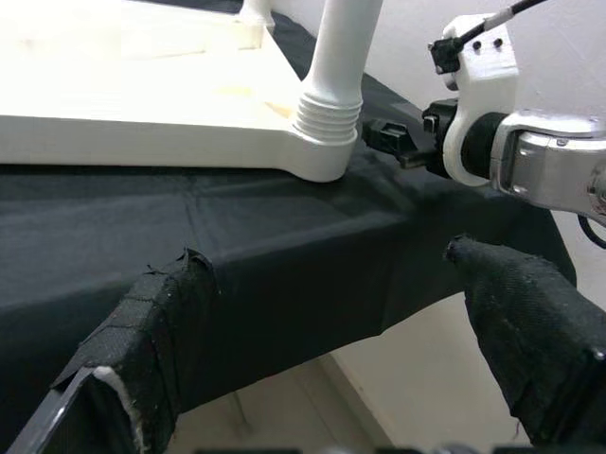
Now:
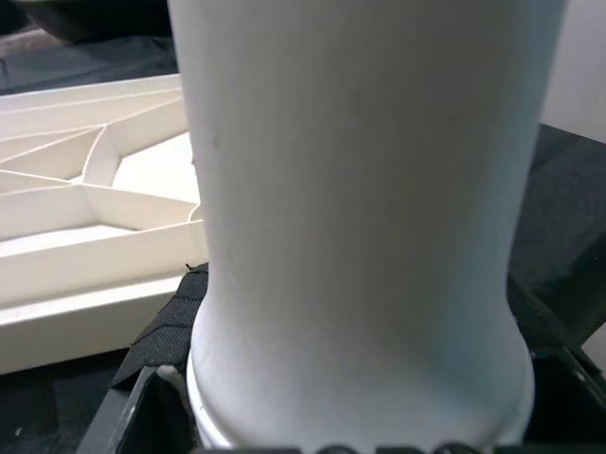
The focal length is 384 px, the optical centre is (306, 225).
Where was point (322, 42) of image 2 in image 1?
out of view
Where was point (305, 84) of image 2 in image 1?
out of view
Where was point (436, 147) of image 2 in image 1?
out of view
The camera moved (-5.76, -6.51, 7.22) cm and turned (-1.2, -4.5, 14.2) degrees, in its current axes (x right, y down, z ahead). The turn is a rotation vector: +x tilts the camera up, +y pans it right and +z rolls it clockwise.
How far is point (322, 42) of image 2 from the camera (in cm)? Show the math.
Same point in image 1: out of view, so can't triangulate
Depth ≈ 4.1 cm
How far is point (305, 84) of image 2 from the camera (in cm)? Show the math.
Same point in image 1: out of view, so can't triangulate
Depth ≈ 4.2 cm
